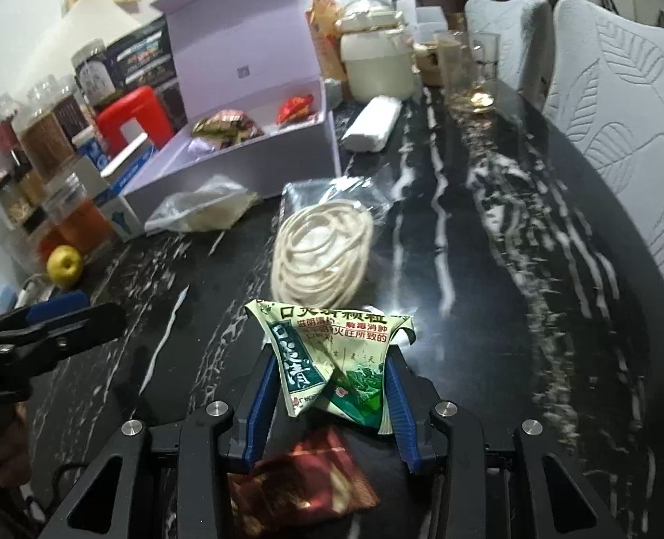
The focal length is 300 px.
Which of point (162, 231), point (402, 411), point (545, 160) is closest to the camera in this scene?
point (402, 411)

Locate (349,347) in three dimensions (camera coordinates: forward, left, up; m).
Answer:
(0.110, -0.007, -0.029)

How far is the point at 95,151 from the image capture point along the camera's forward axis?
0.261 m

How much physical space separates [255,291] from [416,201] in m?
0.134

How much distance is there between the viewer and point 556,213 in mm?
174

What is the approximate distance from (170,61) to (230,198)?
0.375m

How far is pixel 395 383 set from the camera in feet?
0.289

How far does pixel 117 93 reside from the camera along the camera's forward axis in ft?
0.945

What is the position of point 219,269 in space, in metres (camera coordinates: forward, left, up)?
(0.216, 0.086, 0.000)

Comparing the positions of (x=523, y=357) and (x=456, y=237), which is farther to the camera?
(x=456, y=237)

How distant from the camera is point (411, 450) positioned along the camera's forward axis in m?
0.063

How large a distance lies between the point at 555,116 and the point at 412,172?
0.298m

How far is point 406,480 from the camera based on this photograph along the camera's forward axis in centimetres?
9.8

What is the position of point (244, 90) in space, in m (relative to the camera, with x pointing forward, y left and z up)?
(0.375, 0.131, 0.270)

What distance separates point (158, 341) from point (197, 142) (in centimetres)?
29.9

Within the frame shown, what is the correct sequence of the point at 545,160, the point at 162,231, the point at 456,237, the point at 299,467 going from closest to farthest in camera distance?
the point at 299,467
the point at 456,237
the point at 545,160
the point at 162,231

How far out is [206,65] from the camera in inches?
13.88

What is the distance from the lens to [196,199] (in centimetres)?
21.3

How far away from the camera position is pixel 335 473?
0.101 m

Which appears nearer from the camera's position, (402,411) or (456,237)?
(402,411)

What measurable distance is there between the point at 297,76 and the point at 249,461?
1.477 feet

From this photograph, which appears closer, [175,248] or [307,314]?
[307,314]

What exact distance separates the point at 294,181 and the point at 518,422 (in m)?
0.243
